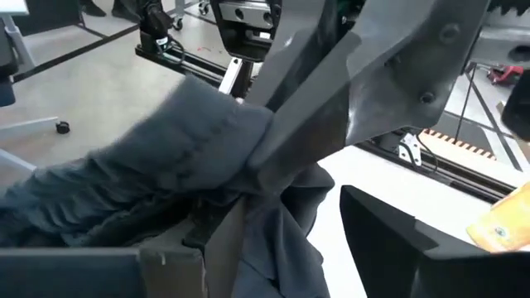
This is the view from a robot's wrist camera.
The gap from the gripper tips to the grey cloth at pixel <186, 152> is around 5 cm.
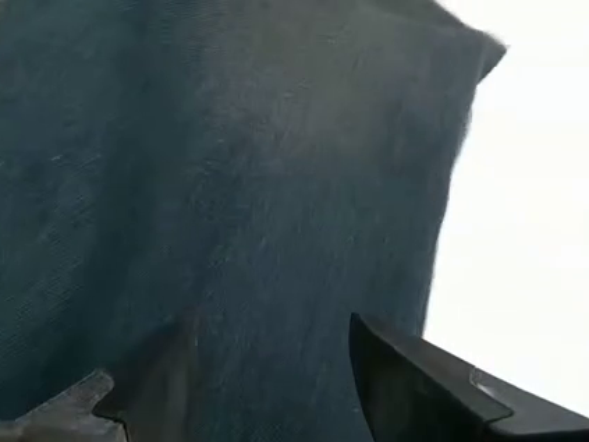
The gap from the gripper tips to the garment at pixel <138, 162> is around 7 cm.
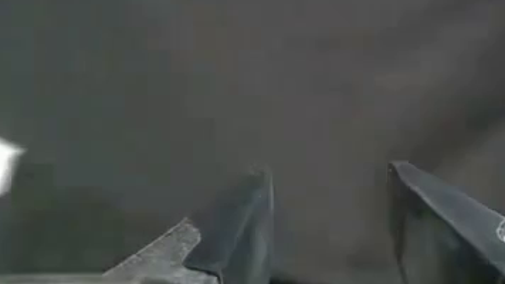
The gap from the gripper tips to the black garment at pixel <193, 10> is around 18 cm.
